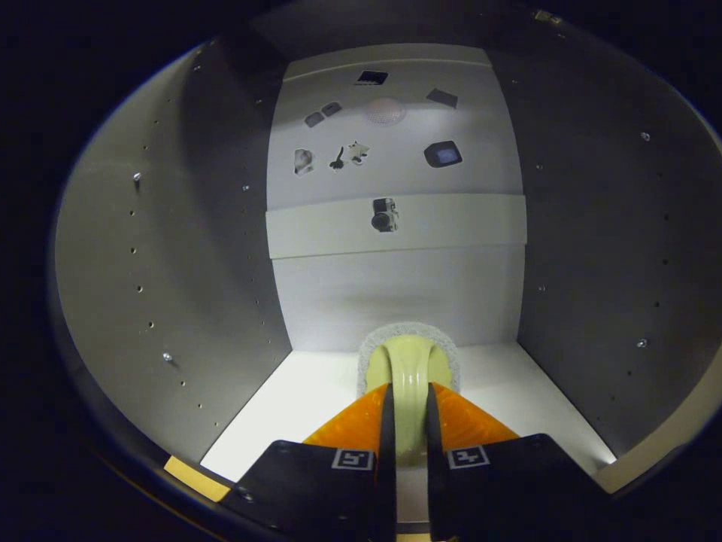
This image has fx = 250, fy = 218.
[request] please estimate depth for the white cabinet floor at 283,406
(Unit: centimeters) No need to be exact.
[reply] 23 centimetres
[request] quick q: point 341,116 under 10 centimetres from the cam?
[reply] No
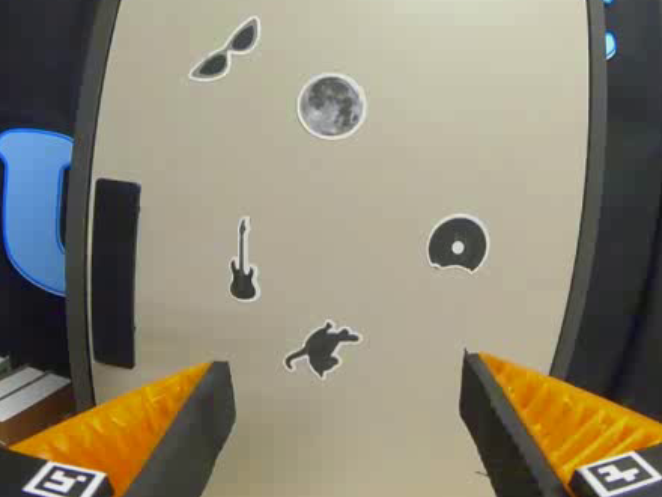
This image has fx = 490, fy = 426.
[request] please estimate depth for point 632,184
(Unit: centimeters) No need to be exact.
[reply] 99 centimetres
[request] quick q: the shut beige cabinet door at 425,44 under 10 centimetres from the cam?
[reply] No
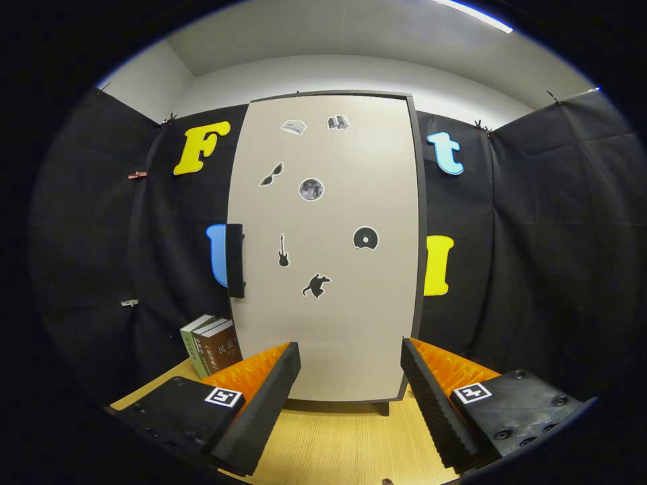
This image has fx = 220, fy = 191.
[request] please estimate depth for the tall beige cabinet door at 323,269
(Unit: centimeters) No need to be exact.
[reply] 37 centimetres
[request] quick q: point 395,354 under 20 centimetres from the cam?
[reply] No
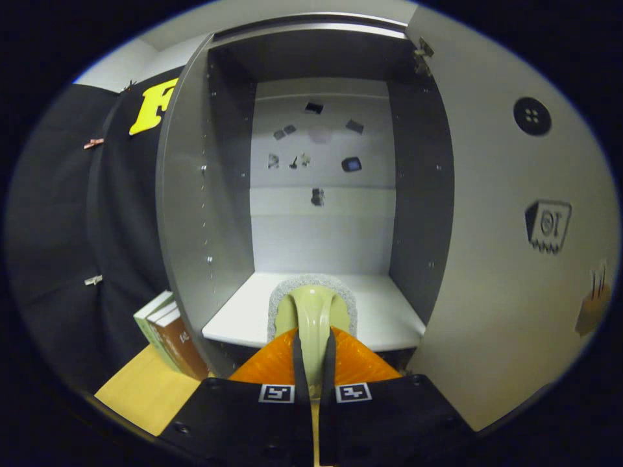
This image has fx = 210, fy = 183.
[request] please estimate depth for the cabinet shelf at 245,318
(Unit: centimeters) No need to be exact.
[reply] 33 centimetres
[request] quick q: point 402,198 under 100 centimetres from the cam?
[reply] Yes
